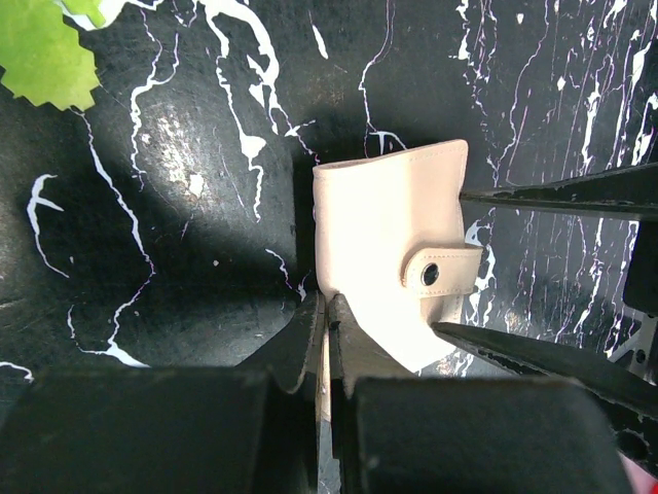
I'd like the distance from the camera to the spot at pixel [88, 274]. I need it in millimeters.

approximately 110 mm

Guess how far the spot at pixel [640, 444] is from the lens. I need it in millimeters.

approximately 123 mm

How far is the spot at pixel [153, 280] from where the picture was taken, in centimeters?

approximately 12 cm

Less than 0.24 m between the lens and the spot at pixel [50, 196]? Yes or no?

yes

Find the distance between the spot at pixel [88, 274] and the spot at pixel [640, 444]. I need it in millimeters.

approximately 171 mm

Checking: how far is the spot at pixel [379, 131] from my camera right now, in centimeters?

approximately 15 cm

